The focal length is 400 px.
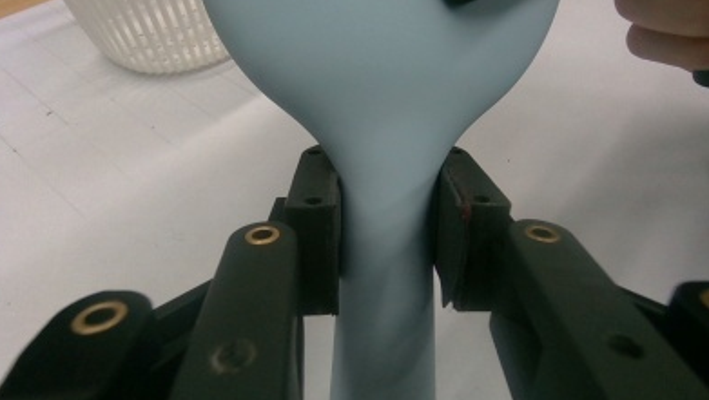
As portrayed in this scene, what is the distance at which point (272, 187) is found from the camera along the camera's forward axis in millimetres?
214

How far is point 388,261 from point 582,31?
1.041 ft

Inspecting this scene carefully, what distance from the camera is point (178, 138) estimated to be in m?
0.23

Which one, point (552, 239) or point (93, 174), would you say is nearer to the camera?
point (552, 239)

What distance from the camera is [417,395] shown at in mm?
97

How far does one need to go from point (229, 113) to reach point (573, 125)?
0.22 meters

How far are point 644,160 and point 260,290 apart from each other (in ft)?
0.83

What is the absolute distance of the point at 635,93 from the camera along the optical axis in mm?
266

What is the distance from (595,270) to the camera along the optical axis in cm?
6.7

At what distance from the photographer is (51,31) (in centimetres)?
30.0

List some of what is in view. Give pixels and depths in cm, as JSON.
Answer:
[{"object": "white desk", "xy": [95, 183], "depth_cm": 21.4}, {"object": "white slotted plastic basket", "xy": [149, 29], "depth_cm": 23.9}, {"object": "pale blue plastic hairbrush", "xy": [385, 93], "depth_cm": 8.2}]

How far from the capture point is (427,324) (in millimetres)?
98

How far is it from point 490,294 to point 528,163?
162 millimetres

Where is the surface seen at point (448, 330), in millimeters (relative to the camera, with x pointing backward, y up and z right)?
(-168, -56, 41)

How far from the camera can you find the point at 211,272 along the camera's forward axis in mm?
184

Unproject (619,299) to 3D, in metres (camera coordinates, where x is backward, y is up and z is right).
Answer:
(-0.060, -0.015, 0.041)

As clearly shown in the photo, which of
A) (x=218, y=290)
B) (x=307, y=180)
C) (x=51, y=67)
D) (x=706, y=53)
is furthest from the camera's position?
(x=51, y=67)

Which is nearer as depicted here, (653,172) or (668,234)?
(668,234)
